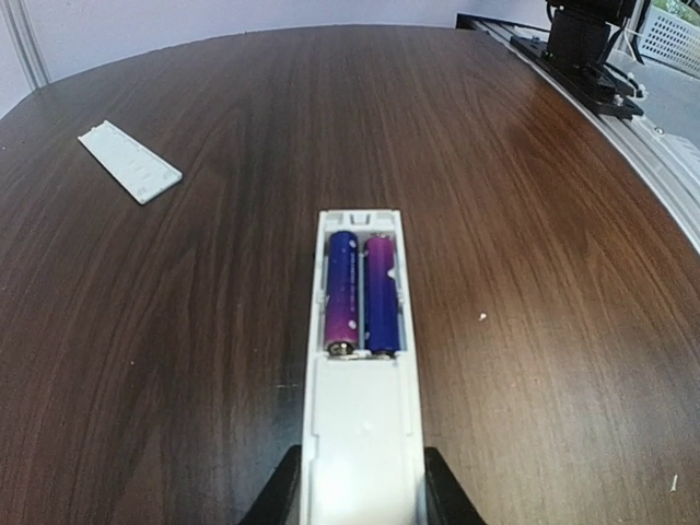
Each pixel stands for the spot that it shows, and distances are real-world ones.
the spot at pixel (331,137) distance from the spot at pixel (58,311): 17.5 cm.
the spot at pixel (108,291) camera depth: 13.7 cm.
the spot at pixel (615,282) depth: 14.0 cm.
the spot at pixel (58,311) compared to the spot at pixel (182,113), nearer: The spot at pixel (58,311).
